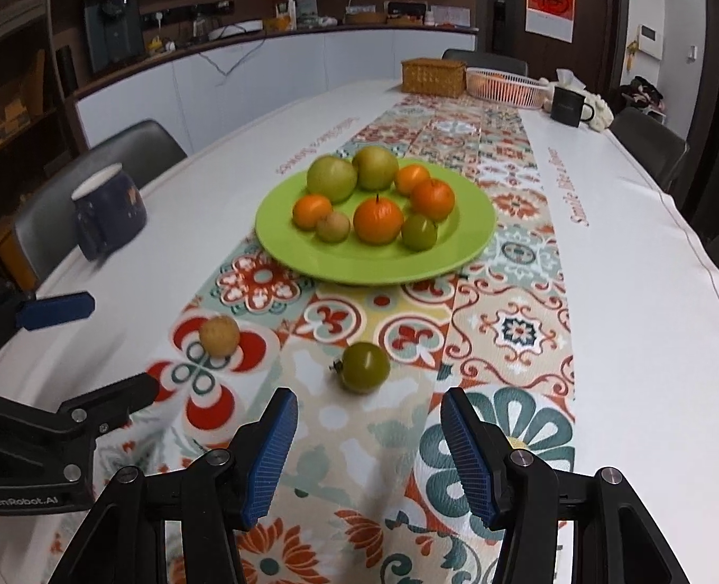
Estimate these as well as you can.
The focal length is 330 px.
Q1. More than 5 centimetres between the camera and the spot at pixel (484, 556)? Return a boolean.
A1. True

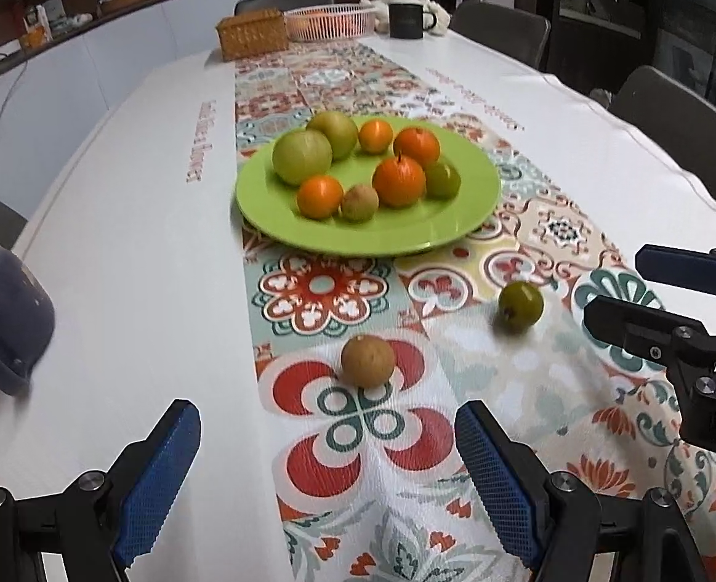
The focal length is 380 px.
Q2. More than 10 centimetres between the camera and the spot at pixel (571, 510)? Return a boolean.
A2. False

